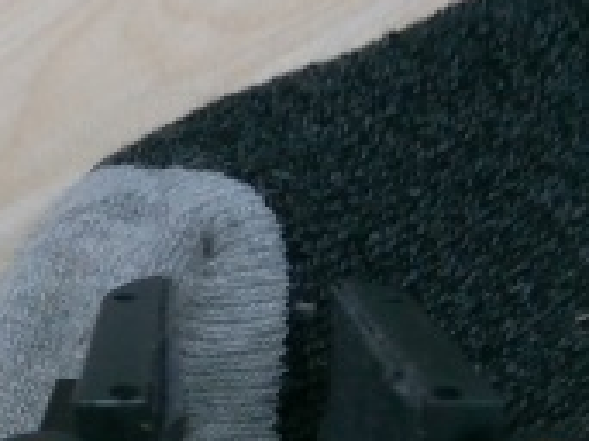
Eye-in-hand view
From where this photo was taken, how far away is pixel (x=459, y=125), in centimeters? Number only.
15.0

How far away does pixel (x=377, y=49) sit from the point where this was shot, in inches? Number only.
6.1

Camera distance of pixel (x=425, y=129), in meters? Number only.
0.148

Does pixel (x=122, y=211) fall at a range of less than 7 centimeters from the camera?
No.

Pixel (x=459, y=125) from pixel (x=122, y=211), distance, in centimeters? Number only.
7.2

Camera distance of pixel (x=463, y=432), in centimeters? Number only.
7.2

